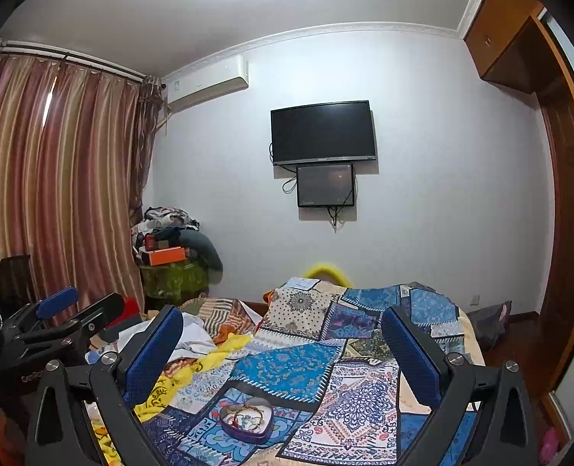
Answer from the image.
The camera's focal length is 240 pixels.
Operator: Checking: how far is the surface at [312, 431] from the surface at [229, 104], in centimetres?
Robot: Looks like 217.2 centimetres.
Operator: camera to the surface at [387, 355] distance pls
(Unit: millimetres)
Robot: It's 549 millimetres away.
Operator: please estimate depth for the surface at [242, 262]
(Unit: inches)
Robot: Approximately 75.5 inches.
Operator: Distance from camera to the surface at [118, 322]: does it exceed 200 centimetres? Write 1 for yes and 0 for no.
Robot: 0
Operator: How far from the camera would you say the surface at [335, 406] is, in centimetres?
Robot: It's roughly 33.2 centimetres from the lens.
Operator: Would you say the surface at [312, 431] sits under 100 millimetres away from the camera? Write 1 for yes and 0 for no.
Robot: 0
